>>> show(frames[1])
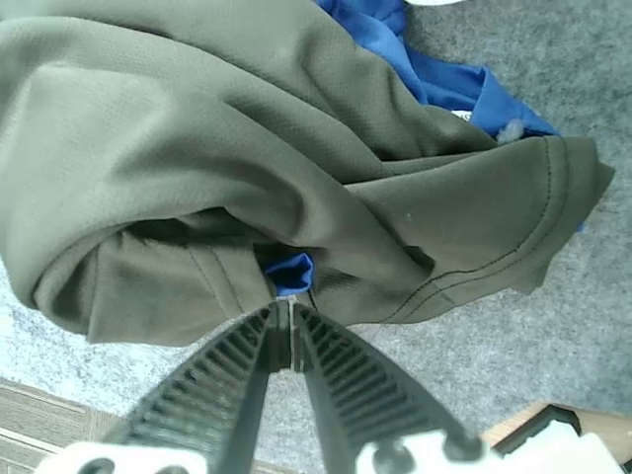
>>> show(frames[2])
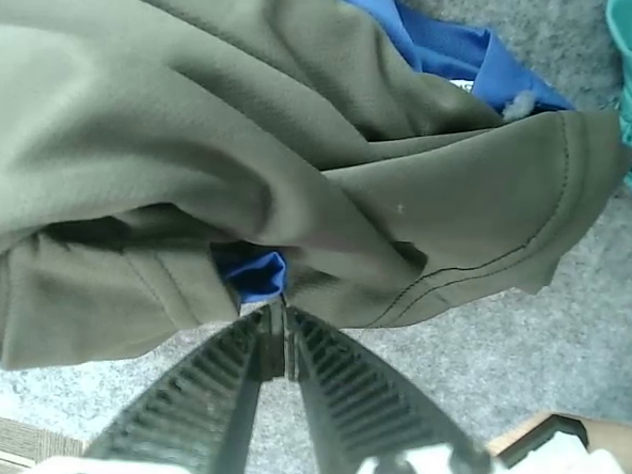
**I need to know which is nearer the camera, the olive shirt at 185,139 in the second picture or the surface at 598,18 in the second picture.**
the olive shirt at 185,139 in the second picture

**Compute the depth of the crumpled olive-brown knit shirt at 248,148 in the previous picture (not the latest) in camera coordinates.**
roughly 13.0 cm

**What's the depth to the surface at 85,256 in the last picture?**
roughly 11.2 cm

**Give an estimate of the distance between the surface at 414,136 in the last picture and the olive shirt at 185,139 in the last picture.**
roughly 7.6 cm

